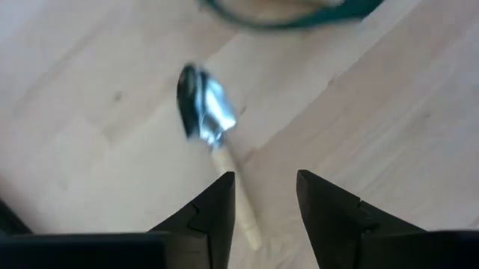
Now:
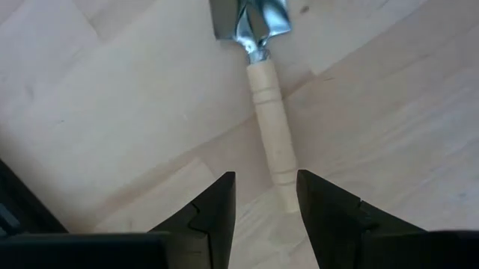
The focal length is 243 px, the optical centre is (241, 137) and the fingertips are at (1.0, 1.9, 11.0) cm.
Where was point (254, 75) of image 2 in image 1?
[215, 159]
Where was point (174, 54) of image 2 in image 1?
[160, 154]
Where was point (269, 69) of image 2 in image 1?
[225, 153]
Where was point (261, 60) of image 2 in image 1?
[219, 148]
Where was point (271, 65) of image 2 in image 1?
[226, 150]
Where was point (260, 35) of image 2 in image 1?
[216, 130]
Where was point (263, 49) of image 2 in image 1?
[219, 140]
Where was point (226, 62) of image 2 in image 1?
[194, 156]
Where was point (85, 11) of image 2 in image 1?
[100, 127]
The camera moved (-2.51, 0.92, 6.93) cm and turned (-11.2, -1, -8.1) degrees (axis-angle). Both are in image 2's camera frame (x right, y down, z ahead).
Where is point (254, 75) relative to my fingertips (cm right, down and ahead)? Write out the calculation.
Match in image 1: (215, 159)
Lens distortion: small
Without the rotation = (215, 159) rotated by (11.2, 1, 8.1) degrees = (220, 108)
Disparity in x = 220 − 254 = -34 px
Pixels from centre = 220 − 241 = -21 px
Depth = (focal length × move right − pixels from centre × move ahead) / disparity = (243 × (-2.51) − (-21) × 6.93) / (-34) = (-609.93 − (-145.53)) / (-34) = -464.4 / (-34) = 13.7 cm
Right of the camera = (x − centre x) × depth / focal length = (254 − 241) × 13.7 / 243 = 0.7 cm
Down from the camera = (y − centre y) × depth / focal length = (75 − 137) × 13.7 / 243 = -3.5 cm
Offset = (right, down, depth) − fingertips = (0.7, -3.5, 13.7) − (1.0, 1.9, 11.0) = (-0.3, -5.4, 2.7) cm
Between the fingers? no
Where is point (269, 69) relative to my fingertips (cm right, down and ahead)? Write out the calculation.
Match in image 1: (225, 153)
Lens distortion: small
Without the rotation = (225, 153) rotated by (11.2, 1, 8.1) degrees = (230, 103)
Disparity in x = 230 − 269 = -39 px
Pixels from centre = 230 − 241 = -11 px
Depth = (focal length × move right − pixels from centre × move ahead) / disparity = (243 × (-2.51) − (-11) × 6.93) / (-39) = (-609.93 − (-76.23)) / (-39) = -533.7 / (-39) = 13.7 cm
Right of the camera = (x − centre x) × depth / focal length = (269 − 241) × 13.7 / 243 = 1.6 cm
Down from the camera = (y − centre y) × depth / focal length = (69 − 137) × 13.7 / 243 = -3.8 cm
Offset = (right, down, depth) − fingertips = (1.6, -3.8, 13.7) − (1.0, 1.9, 11.0) = (0.6, -5.7, 2.7) cm
Between the fingers? no
